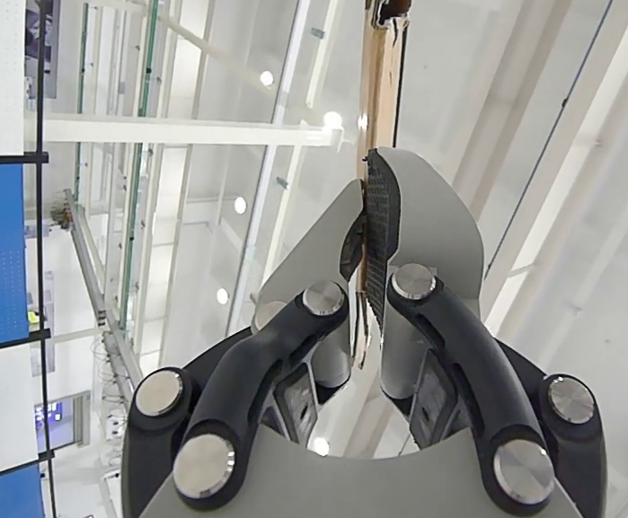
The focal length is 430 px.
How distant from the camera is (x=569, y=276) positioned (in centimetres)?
391.8

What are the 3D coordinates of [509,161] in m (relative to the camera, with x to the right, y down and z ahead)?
(1.800, -0.892, 3.847)

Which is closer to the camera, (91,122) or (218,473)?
(218,473)

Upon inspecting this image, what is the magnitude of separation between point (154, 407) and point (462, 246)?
66mm

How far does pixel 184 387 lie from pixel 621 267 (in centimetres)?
437.6

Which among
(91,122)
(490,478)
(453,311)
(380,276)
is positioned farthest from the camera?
(91,122)

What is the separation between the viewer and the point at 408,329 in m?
0.087

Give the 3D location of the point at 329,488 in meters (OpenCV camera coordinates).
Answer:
(0.002, 0.031, 0.065)

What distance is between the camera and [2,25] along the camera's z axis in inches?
87.57

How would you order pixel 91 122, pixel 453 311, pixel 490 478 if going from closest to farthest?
pixel 490 478 → pixel 453 311 → pixel 91 122

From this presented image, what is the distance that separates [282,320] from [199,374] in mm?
17

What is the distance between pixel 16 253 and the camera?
3023mm

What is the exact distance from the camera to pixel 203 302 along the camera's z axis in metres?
6.873

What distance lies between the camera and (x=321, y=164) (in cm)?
497.6

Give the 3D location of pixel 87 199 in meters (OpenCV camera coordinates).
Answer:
(-3.106, -0.824, 6.278)

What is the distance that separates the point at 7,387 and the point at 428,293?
3991mm

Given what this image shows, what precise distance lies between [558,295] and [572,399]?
459.6 cm

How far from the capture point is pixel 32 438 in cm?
366.9

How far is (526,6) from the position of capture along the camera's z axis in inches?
125.00

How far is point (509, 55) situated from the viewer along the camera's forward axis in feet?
11.145

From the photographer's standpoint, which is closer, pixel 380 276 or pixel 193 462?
pixel 193 462

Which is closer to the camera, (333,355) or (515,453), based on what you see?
(515,453)
